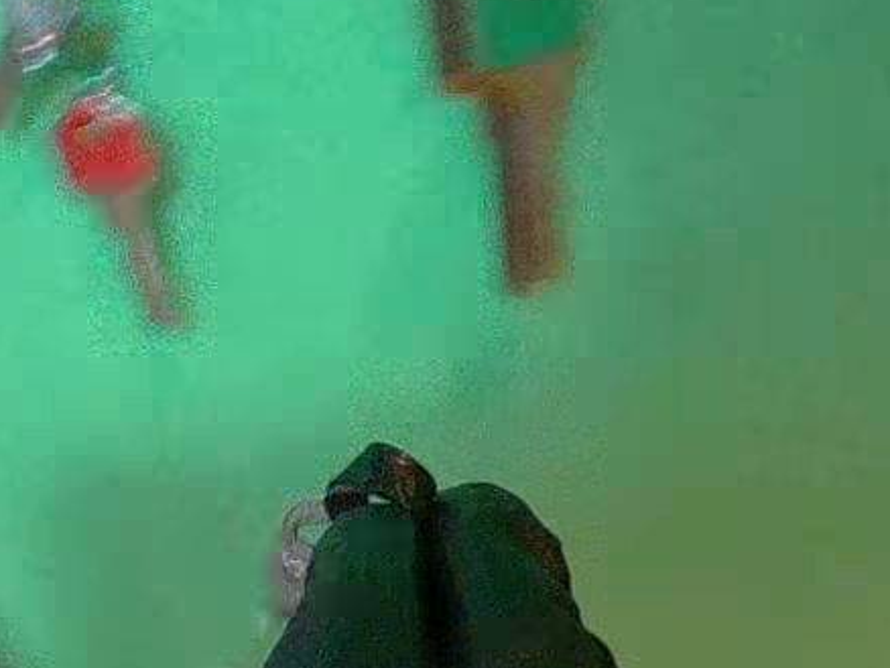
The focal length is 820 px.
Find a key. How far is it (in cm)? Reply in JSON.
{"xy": [100, 135], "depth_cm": 13.6}
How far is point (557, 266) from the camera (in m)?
0.116
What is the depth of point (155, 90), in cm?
13.2
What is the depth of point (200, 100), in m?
0.129
